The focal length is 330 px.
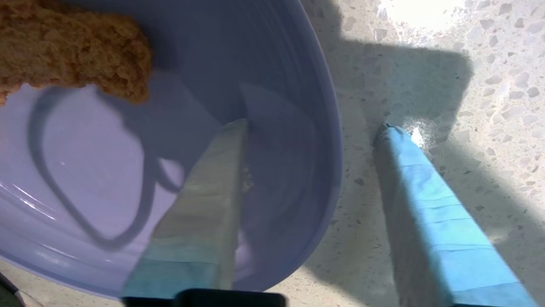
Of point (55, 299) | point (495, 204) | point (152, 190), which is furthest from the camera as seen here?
point (55, 299)

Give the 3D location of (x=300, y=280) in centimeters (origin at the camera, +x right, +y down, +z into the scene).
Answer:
(1.5, 6.9, 18.1)

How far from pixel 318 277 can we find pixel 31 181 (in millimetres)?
164

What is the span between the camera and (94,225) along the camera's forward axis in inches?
7.56

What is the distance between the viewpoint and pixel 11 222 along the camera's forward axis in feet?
0.62

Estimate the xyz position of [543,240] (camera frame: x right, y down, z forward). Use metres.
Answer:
(0.117, 0.038, 0.139)

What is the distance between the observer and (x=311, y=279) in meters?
0.18

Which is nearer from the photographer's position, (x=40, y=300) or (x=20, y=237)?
(x=20, y=237)

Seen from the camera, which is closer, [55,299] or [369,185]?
[369,185]

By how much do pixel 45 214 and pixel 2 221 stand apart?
21 mm

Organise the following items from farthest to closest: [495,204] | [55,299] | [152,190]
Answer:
1. [55,299]
2. [152,190]
3. [495,204]

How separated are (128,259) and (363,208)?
13.9 cm

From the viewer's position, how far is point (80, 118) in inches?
6.19

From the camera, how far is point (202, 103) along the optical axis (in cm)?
14.1

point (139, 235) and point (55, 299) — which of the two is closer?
point (139, 235)

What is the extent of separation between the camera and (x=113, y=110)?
0.15 metres

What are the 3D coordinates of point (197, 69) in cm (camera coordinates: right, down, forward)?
(-3.0, -3.3, 13.2)

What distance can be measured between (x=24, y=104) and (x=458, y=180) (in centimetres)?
19.6

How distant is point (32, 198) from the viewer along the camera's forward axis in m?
0.19

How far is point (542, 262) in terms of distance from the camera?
0.15 metres

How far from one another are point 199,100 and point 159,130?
0.03 meters

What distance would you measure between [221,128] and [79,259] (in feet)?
0.43

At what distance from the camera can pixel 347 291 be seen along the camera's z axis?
179mm
